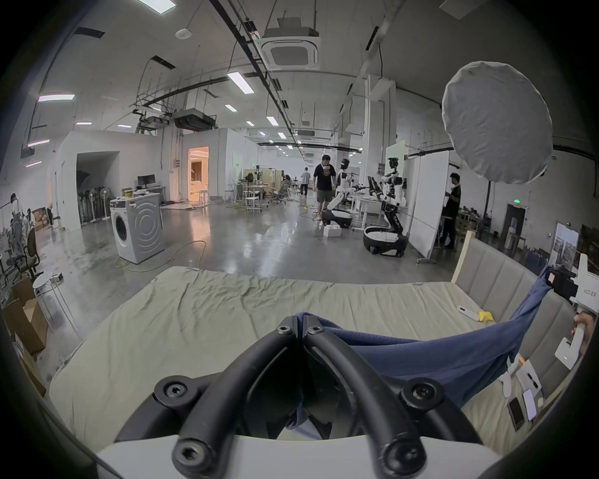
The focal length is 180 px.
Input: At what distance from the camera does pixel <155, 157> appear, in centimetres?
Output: 506.1
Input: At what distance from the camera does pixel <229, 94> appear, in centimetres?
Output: 484.0
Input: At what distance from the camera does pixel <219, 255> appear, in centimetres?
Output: 229.2
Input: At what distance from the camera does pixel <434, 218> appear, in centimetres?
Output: 224.8
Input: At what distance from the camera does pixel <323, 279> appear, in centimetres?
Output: 193.8
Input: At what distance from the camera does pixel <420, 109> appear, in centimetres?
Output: 459.5
